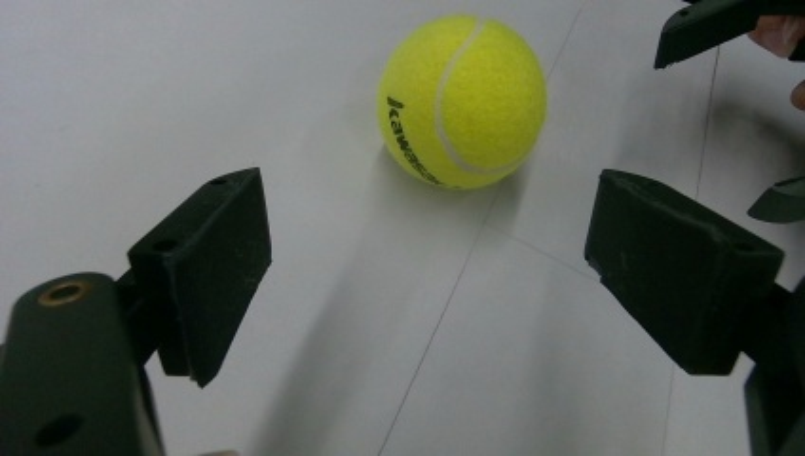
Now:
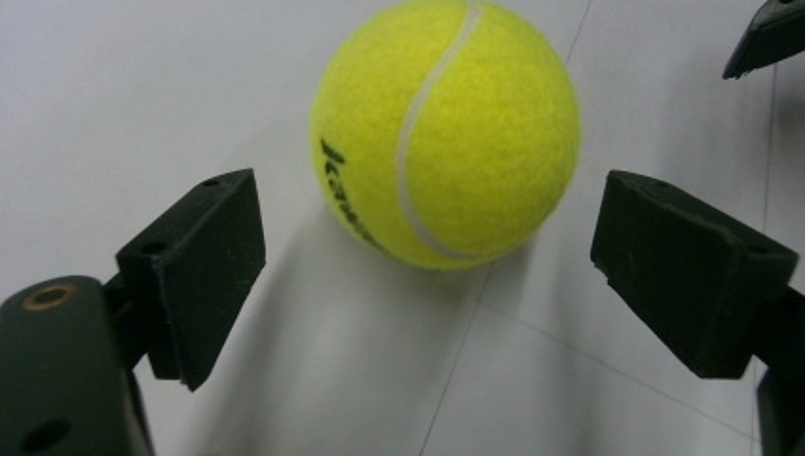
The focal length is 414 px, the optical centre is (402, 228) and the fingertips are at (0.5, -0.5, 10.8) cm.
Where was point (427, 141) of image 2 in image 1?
[453, 89]
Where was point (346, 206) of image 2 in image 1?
[401, 137]
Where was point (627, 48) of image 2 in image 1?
[597, 63]
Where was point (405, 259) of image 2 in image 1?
[435, 171]
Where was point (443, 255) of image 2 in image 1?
[461, 166]
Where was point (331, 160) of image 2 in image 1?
[394, 107]
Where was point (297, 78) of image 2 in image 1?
[356, 78]
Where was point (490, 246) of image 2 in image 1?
[490, 160]
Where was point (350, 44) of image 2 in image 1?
[406, 41]
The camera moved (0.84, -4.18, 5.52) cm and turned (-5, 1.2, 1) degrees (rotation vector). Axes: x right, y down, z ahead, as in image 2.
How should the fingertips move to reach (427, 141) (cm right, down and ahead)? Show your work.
Same point in image 1: (453, 89)
Lens distortion: small
With the camera's turn undone = (453, 89) rotated by (5, -1.2, -1) degrees = (443, 47)
Parallax in y = 47 - 141 = -94 px
Pixels from centre = 47 - 228 = -181 px
Depth = (focal length × move down - pixels from centre × move ahead) / parallax = (414 × (-4.18) - (-181) × 5.52) / (-94) = (-1730.52 - (-999.12)) / (-94) = -731.4 / (-94) = 7.8 cm
Right of the camera = (x - centre x) × depth / focal length = (427 - 402) × 7.8 / 414 = 0.5 cm
Down from the camera = (y - centre y) × depth / focal length = (141 - 228) × 7.8 / 414 = -1.6 cm
Offset = (right, down, depth) - fingertips = (0.5, -1.6, 7.8) - (0.5, -0.5, 10.8) = (0.0, -1.1, -3.0) cm
If I closed now, would that point be between the fingertips? no
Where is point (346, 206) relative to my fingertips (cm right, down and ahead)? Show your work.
Same point in image 1: (401, 137)
Lens distortion: small
With the camera's turn undone = (401, 137) rotated by (5, -1.2, -1) degrees = (390, 98)
Parallax in y = 98 - 206 = -108 px
Pixels from centre = 98 - 228 = -130 px
Depth = (focal length × move down - pixels from centre × move ahead) / parallax = (414 × (-4.18) - (-130) × 5.52) / (-108) = (-1730.52 - (-717.6)) / (-108) = -1012.92 / (-108) = 9.4 cm
Right of the camera = (x - centre x) × depth / focal length = (346 - 402) × 9.4 / 414 = -1.3 cm
Down from the camera = (y - centre y) × depth / focal length = (206 - 228) × 9.4 / 414 = -0.5 cm
Offset = (right, down, depth) - fingertips = (-1.3, -0.5, 9.4) - (0.5, -0.5, 10.8) = (-1.8, 0.0, -1.4) cm
If I closed now, would that point be between the fingertips? yes
